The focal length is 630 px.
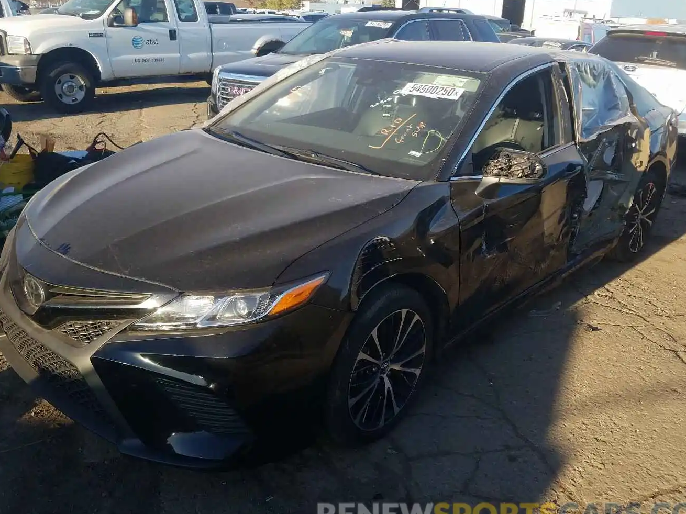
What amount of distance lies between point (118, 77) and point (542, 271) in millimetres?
8779

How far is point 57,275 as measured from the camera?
7.73 feet

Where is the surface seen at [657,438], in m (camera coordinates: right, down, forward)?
(1.49, 0.86, 3.06)

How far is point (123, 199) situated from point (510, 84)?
2077 mm

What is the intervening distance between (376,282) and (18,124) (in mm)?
8273

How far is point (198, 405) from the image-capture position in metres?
2.22

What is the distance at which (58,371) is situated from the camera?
7.91 ft

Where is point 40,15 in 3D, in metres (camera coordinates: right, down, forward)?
(-4.92, -3.93, 10.03)

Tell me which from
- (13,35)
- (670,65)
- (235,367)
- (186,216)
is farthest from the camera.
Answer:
(13,35)

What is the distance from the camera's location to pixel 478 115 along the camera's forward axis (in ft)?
10.4

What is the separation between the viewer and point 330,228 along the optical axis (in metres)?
2.51

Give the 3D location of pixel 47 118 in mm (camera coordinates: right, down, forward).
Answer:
(-4498, -2107, 9423)

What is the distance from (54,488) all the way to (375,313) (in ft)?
4.72

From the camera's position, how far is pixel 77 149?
7.71m

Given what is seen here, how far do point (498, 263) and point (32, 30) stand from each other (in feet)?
28.9

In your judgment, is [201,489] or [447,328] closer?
[201,489]

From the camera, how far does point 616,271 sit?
4.99 metres

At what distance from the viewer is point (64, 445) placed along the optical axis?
8.86 feet

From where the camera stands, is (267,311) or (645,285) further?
(645,285)

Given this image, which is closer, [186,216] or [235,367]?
[235,367]

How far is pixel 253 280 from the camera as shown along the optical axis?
2259 millimetres

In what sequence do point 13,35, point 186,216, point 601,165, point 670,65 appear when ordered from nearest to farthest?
point 186,216 → point 601,165 → point 670,65 → point 13,35

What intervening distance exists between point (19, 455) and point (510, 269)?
247 cm
